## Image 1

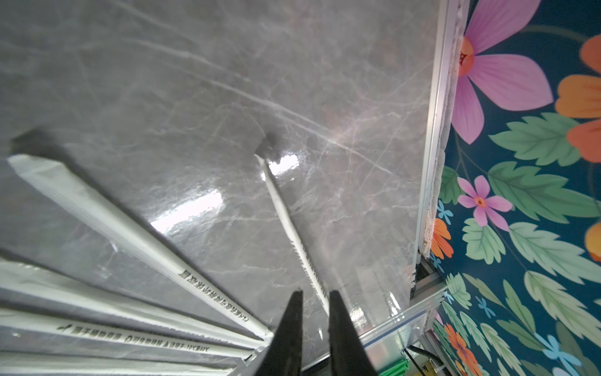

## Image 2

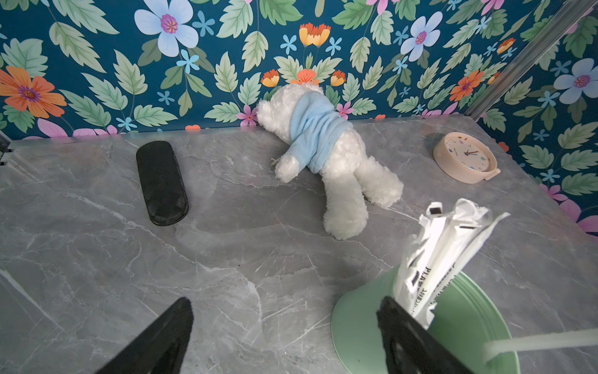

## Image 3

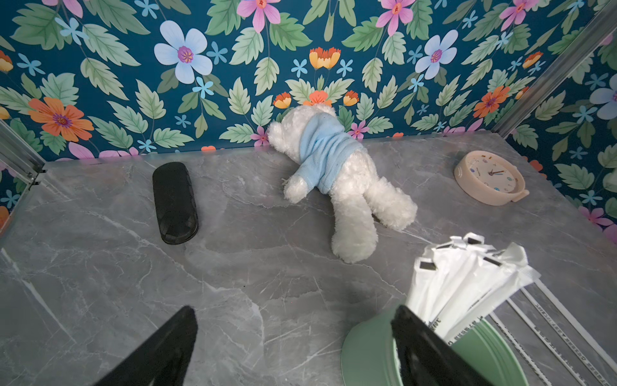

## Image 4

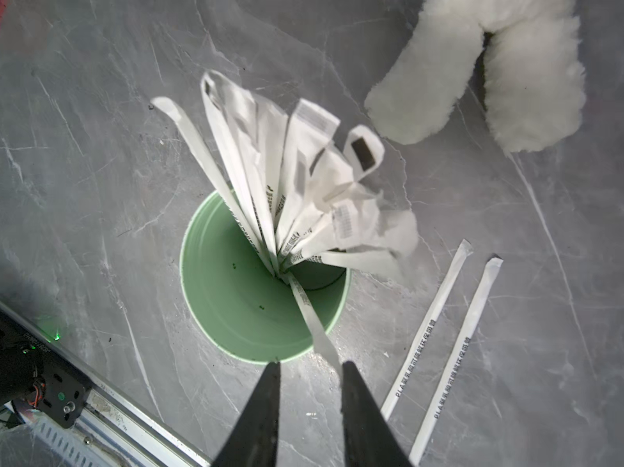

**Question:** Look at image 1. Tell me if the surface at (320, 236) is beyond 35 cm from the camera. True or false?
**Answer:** False.

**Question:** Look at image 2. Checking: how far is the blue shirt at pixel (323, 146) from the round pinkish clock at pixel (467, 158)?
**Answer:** 38.0 cm.

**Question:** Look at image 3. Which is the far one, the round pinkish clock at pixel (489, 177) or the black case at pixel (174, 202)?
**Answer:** The round pinkish clock.

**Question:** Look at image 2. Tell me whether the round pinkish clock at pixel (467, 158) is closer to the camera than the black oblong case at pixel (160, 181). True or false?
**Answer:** False.

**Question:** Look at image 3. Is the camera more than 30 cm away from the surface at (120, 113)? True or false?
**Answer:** True.

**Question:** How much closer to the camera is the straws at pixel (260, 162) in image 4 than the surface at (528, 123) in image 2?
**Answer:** 51.8 cm.

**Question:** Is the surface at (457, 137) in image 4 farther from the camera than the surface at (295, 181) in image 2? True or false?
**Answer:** False.

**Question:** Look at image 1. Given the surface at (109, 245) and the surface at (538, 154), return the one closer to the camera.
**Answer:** The surface at (109, 245).

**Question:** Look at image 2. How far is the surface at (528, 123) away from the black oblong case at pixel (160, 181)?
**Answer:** 92.2 cm.

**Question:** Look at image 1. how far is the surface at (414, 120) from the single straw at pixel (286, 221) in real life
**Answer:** 9.8 cm.

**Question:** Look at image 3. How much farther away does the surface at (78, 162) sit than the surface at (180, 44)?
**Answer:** 8.9 cm.

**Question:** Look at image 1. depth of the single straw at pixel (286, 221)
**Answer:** 13.7 cm.

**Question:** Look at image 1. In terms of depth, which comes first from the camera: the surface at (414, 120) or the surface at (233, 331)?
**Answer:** The surface at (414, 120).

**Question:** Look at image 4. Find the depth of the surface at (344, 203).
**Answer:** 9.0 cm.

